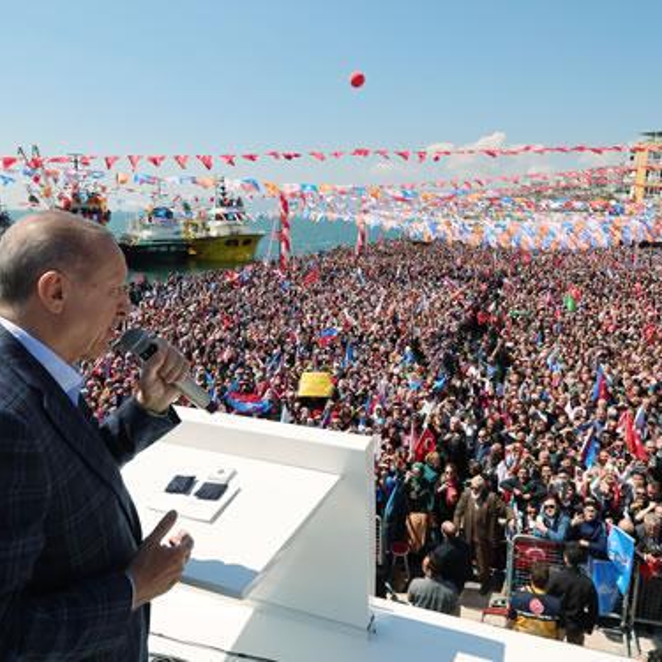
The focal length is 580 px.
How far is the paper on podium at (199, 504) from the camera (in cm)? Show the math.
Opposite edges: (152, 497), (235, 498)
Physical size across the line of sight ≈ 29.5 cm
Size in the image = √((235 - 152)² + (498 - 497)²) = 83 px
Depth = focal length · physical size / size in the image = 580 · 29.5 / 83 = 206.1 cm
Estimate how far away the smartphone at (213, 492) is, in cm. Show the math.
Opposite edges: (193, 495), (228, 484)
Physical size across the line of sight ≈ 13.4 cm
Size in the image = √((228 - 193)² + (495 - 484)²) = 37 px
Depth = focal length · physical size / size in the image = 580 · 13.4 / 37 = 210.1 cm
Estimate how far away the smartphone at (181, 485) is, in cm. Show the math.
Opposite edges: (167, 484), (194, 485)
Physical size across the line of sight ≈ 10.3 cm
Size in the image = √((194 - 167)² + (485 - 484)²) = 27 px
Depth = focal length · physical size / size in the image = 580 · 10.3 / 27 = 221.3 cm
